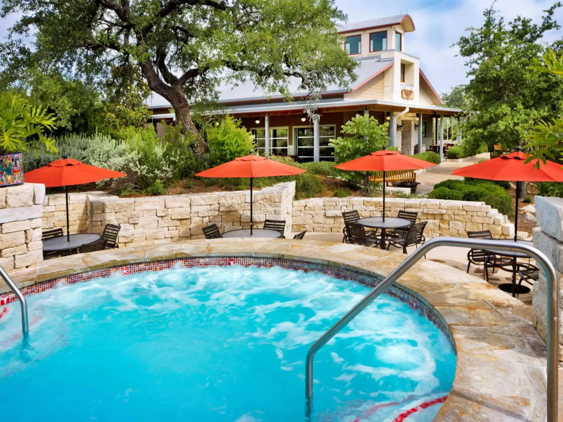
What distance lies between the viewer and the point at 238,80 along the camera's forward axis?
535 inches

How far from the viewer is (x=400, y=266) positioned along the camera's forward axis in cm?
285

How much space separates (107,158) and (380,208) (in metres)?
7.41

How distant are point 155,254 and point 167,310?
3.87 feet

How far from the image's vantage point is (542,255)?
246cm

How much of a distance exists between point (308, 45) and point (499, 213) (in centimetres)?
672

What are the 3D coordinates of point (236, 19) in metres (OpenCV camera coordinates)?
(-1.23, -5.29, 12.48)

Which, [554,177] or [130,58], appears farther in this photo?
[130,58]

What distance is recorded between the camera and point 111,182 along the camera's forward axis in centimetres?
1199

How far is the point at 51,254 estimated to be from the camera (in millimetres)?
8033

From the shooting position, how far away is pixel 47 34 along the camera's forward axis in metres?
11.8

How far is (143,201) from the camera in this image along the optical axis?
10.1 metres

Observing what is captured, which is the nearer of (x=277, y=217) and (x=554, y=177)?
(x=554, y=177)

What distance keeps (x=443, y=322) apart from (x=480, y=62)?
51.4 feet

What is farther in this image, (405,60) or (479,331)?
(405,60)

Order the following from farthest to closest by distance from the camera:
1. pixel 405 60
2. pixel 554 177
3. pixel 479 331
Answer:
pixel 405 60 → pixel 554 177 → pixel 479 331

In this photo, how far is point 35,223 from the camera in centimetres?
642

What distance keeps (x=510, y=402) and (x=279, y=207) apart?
802 cm

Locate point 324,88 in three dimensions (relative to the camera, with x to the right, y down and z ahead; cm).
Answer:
(137, -387, 1424)

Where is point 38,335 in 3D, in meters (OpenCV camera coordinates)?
(-2.92, 1.50, 5.48)

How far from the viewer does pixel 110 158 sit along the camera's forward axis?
12.1 meters

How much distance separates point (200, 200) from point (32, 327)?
5316mm

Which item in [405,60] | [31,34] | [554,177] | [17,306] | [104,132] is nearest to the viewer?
[17,306]
